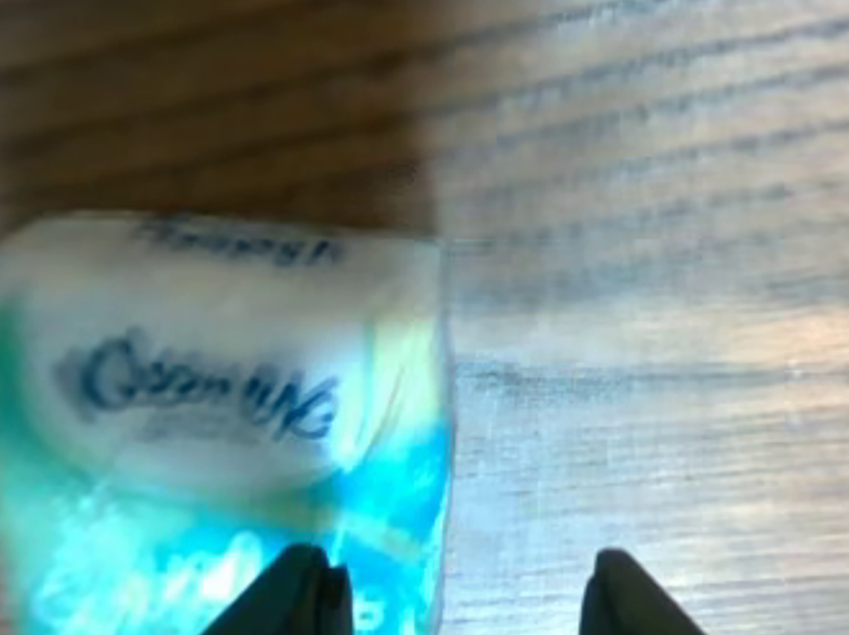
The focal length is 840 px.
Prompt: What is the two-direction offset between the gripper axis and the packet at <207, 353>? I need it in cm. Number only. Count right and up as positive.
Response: -2.6, 2.7

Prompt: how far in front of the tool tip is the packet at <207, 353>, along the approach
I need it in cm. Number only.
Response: 0.6

